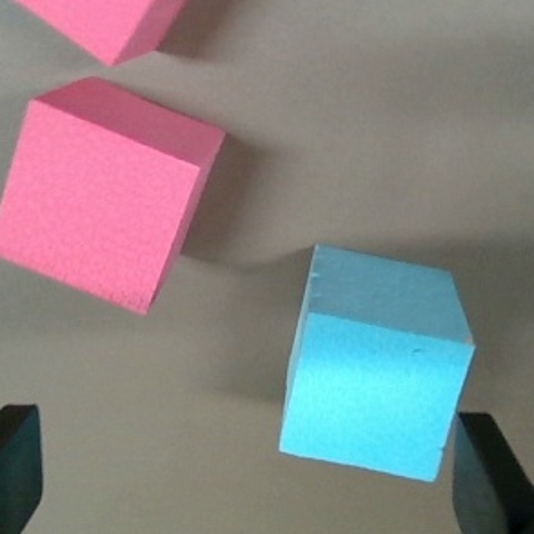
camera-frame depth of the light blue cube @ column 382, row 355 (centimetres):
24.3
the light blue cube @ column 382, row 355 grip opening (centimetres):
6.0
